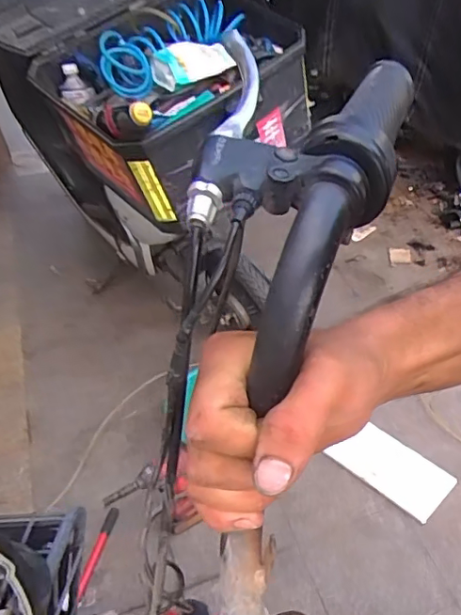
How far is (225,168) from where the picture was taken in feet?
0.800

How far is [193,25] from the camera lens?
1.230m

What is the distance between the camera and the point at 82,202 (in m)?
2.101

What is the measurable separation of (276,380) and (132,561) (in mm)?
1251

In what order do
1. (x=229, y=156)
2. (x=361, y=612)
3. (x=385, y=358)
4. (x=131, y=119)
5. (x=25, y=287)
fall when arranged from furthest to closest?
1. (x=25, y=287)
2. (x=361, y=612)
3. (x=131, y=119)
4. (x=385, y=358)
5. (x=229, y=156)

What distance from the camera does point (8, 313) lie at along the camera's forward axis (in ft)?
7.028

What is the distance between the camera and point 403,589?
1.131 meters

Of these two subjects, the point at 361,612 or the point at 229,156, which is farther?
the point at 361,612

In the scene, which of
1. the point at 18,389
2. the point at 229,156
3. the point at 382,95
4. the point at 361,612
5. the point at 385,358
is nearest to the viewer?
the point at 229,156

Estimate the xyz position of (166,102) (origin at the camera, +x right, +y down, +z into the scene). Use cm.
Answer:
(-8.8, -35.4, 109.4)

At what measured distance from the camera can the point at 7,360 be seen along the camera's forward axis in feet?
6.408

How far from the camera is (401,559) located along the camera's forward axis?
3.905ft

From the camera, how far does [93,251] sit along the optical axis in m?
2.277

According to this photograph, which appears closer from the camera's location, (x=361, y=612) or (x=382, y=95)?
(x=382, y=95)

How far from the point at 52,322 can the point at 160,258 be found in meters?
0.485

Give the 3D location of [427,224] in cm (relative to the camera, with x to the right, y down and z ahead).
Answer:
(96.0, -38.0, 244.9)

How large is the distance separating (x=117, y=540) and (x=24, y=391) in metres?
0.669

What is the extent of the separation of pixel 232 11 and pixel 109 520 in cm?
116.3

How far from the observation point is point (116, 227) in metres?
2.012

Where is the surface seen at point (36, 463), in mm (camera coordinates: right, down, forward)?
(-502, 450, 1561)

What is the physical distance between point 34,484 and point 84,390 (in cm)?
36.1

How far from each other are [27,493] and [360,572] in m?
0.901

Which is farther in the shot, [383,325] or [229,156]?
[383,325]
